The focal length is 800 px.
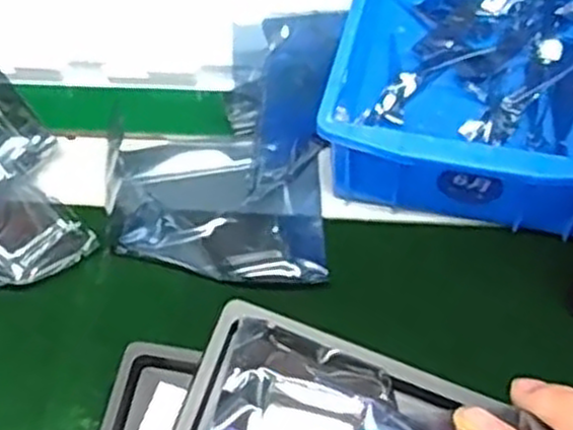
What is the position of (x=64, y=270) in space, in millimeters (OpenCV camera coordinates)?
(-105, 26, 379)

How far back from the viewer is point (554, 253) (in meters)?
0.381

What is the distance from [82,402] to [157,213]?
9.6cm

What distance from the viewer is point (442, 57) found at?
43.1cm

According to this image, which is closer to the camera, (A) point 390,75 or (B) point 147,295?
(B) point 147,295

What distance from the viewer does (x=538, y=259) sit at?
0.382 meters

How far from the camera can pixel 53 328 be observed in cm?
36.7

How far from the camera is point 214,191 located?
0.401m

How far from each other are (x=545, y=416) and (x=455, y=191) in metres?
0.141

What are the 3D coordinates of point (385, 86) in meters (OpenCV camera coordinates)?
(0.052, -0.067, 0.420)

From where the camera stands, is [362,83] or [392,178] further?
[362,83]

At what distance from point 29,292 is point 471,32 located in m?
0.268

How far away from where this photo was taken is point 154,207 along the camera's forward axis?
1.293 ft

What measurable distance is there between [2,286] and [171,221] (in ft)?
0.276

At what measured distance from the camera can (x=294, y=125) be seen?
1.325 feet

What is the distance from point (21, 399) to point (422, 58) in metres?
0.263

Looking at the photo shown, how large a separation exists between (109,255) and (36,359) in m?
0.058

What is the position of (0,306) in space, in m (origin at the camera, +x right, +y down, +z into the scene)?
(-0.132, 0.042, 0.372)

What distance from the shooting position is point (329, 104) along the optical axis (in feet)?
1.140

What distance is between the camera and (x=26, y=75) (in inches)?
17.44

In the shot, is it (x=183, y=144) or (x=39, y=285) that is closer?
(x=39, y=285)
